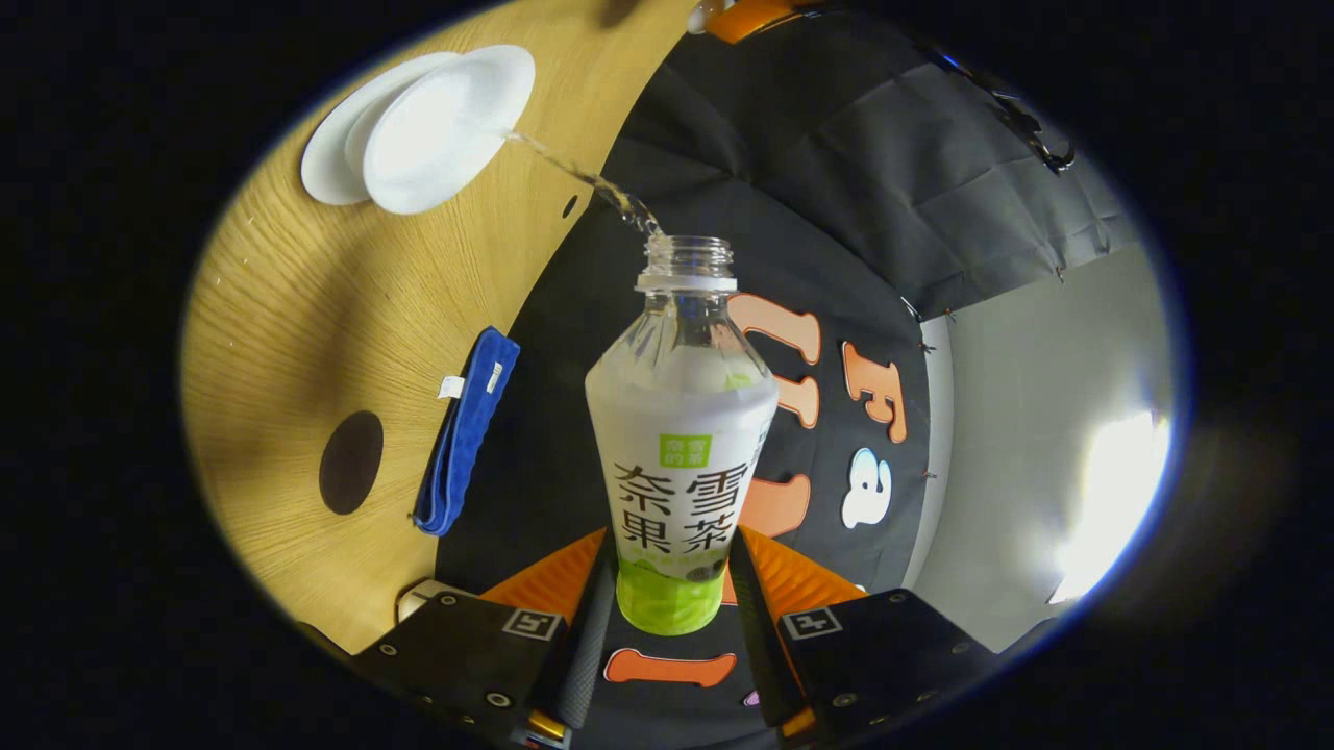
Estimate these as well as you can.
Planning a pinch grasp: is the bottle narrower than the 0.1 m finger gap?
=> Yep
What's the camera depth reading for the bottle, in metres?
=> 0.077
